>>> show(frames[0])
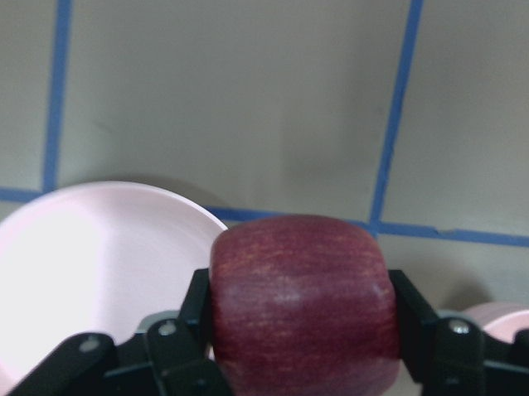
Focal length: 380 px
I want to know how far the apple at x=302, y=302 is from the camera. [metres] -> approx. 0.124 metres
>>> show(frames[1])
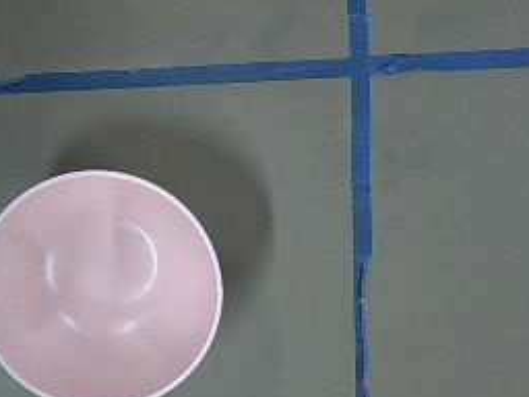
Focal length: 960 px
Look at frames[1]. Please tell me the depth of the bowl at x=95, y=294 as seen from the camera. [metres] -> approx. 0.513 metres
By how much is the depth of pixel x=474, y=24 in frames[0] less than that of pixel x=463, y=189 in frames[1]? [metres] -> 0.212 metres
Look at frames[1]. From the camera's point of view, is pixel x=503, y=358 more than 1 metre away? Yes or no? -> no
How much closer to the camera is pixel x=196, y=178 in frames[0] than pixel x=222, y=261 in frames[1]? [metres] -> 0.240 metres
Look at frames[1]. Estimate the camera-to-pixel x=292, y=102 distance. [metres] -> approx. 0.500 metres
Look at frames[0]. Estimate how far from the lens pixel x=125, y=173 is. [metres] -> approx. 0.271 metres
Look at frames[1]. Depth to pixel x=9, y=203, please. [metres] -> approx. 0.507 metres
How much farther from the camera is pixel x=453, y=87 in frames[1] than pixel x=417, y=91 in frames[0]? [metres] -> 0.203 metres
